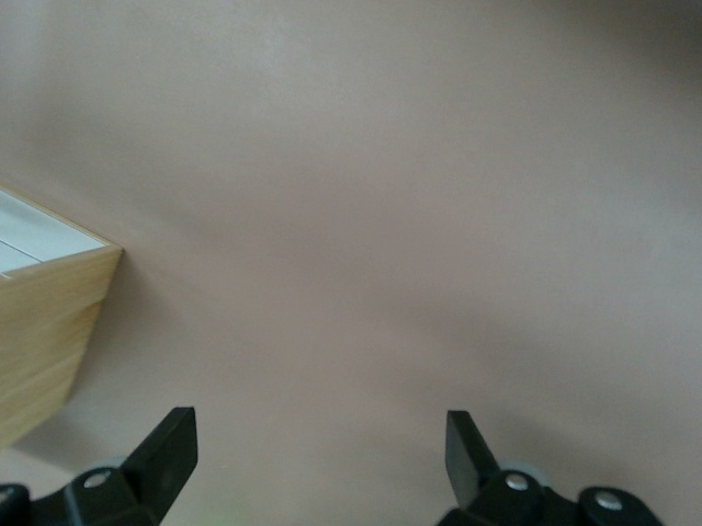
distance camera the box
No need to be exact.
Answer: about 0.45 m
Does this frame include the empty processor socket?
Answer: no
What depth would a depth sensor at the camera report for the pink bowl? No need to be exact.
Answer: The camera can't see the pink bowl from here.
